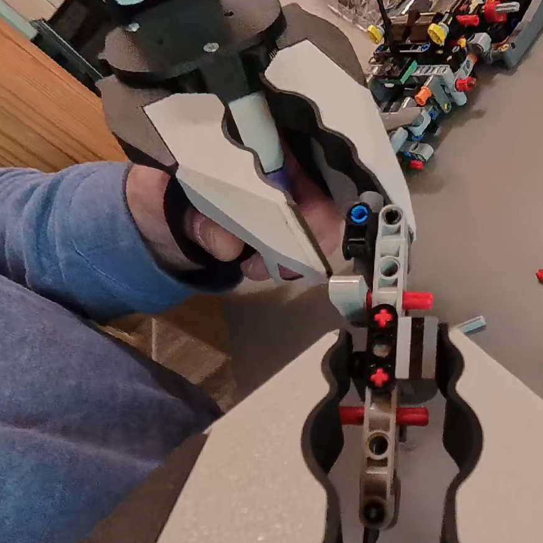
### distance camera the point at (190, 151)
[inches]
7.5 in

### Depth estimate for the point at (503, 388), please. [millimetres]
94 mm

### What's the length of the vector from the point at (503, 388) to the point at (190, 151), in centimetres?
13.3 cm

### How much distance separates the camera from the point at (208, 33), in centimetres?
23.1 cm

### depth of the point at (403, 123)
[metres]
0.304 m

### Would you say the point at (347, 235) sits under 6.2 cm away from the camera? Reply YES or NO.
NO

